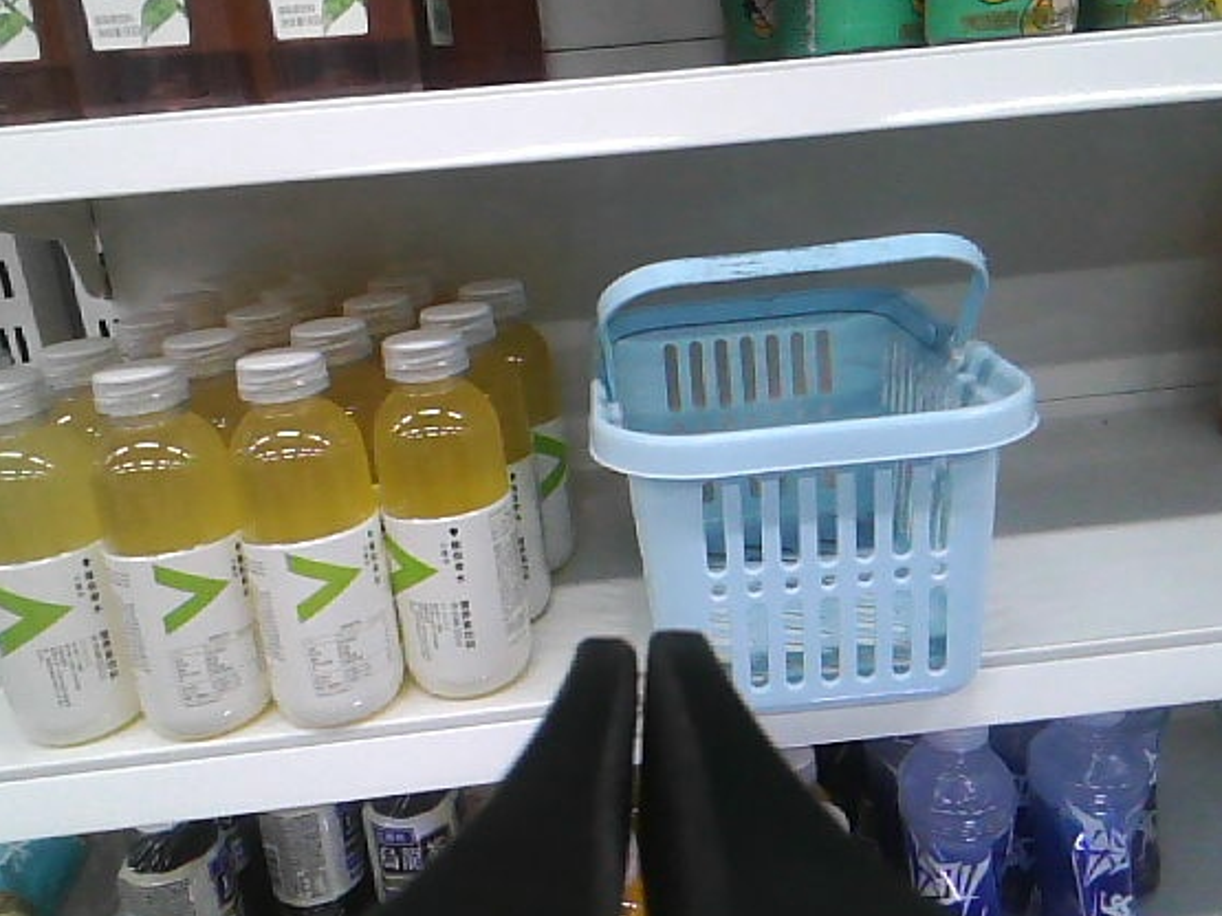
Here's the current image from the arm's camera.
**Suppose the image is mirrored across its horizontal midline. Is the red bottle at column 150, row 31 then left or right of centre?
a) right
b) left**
b)

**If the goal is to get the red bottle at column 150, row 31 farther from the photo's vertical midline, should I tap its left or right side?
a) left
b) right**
b)

